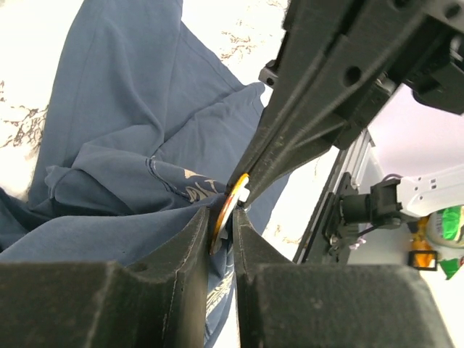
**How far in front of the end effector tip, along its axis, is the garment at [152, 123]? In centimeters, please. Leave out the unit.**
17.0

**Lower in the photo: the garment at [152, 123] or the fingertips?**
the fingertips

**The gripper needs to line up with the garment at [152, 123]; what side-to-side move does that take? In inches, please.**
left: 3.3

